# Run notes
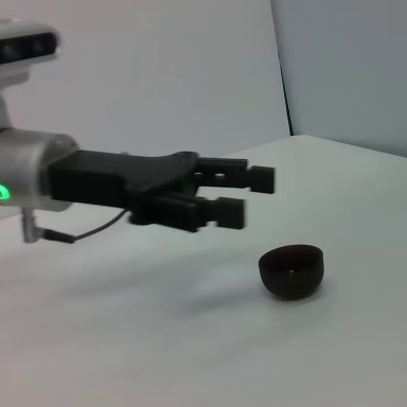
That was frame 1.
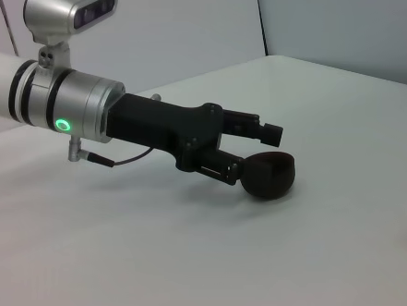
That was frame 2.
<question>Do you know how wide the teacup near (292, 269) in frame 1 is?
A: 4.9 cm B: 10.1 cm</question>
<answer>A</answer>
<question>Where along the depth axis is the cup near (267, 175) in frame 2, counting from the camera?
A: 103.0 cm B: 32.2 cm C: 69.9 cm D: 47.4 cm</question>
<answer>D</answer>
